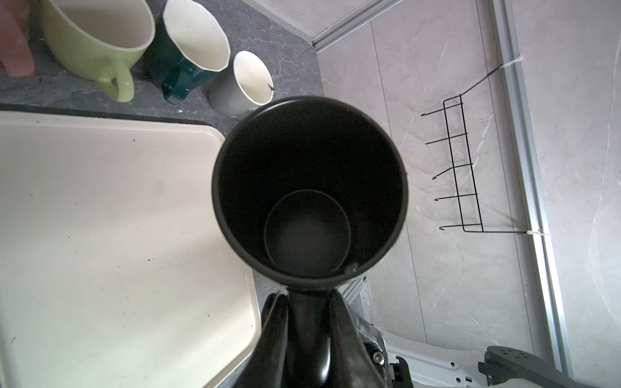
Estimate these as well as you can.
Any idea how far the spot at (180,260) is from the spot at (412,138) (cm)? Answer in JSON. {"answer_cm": 63.8}
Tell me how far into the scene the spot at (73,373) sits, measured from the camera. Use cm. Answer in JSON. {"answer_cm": 22.7}
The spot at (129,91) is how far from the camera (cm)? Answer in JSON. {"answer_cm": 23.2}
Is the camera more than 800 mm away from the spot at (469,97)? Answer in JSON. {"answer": false}
